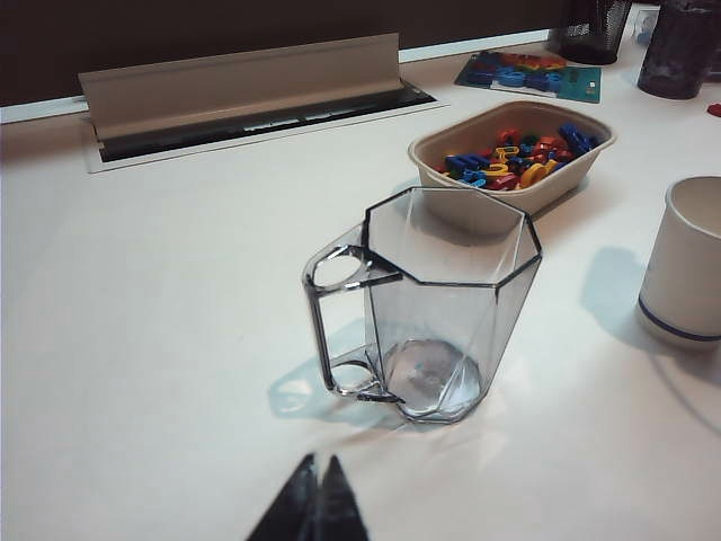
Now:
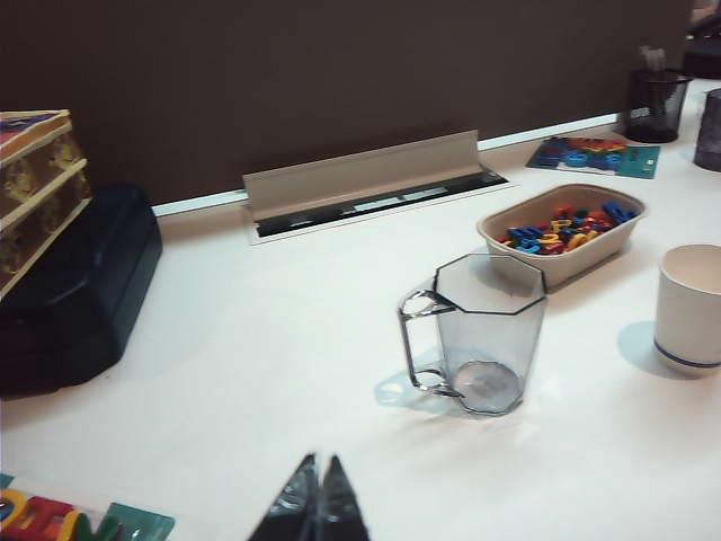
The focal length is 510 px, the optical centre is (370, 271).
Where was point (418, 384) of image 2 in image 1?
[336, 387]
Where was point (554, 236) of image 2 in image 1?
[503, 166]
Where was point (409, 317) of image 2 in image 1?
[325, 291]
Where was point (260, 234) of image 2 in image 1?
[105, 158]
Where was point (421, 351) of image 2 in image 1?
[337, 329]
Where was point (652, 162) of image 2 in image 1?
[595, 85]
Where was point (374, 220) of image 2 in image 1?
[266, 143]
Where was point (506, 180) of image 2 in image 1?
[434, 99]
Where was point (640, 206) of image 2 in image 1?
[604, 131]
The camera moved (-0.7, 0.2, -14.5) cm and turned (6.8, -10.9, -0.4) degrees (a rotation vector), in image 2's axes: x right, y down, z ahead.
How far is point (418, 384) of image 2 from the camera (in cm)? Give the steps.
Same point in image 1: (336, 387)
Lens distortion: small
Corrected for the turn = (336, 387) rotated by (-6.8, 10.9, 0.4) degrees = (433, 454)
Shift in y = 454 - 384 = 70 px
Pixels from centre = 454 - 271 = 183 px
Depth = (focal length * move down - pixels from centre * move ahead) / shift = (510 * 0.2 - 183 * (-14.5)) / 70 = (102 - (-2653.5)) / 70 = 2755.5 / 70 = 39.4 cm
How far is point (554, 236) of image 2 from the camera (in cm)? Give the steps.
Same point in image 1: (503, 166)
Lens distortion: small
Corrected for the turn = (503, 166) rotated by (-6.8, 10.9, 0.4) degrees = (611, 224)
Shift in x = 611 - 554 = 57 px
Pixels from centre = 611 - 370 = 241 px
Depth = (focal length * move right - pixels from centre * move ahead) / shift = (510 * (-0.7) - 241 * (-14.5)) / 57 = (-357 - (-3494.5)) / 57 = 3137.5 / 57 = 55.0 cm
